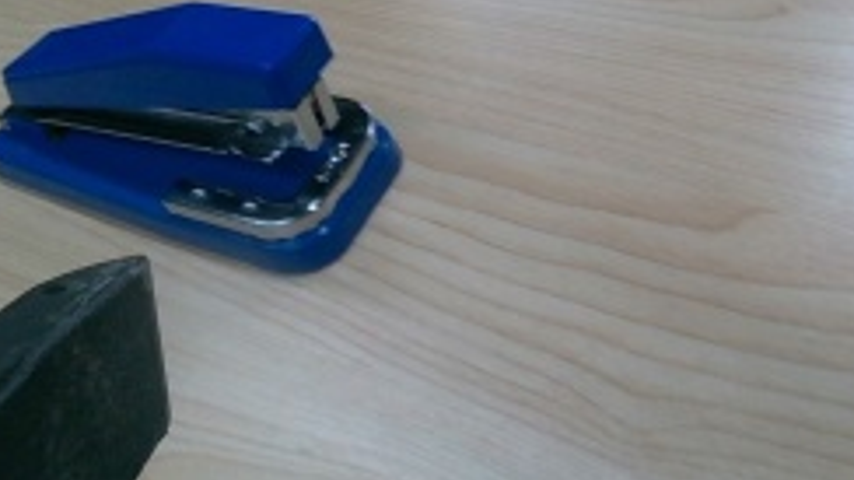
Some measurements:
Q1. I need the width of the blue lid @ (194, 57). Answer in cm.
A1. 2.6 centimetres

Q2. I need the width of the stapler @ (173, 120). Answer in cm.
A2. 6.7 centimetres

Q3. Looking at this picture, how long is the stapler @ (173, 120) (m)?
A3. 0.120 metres

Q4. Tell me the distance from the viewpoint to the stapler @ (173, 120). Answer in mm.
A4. 217 millimetres

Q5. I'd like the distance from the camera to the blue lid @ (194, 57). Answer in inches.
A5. 7.4 inches

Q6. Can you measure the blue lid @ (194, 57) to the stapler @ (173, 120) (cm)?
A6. 3.7 centimetres

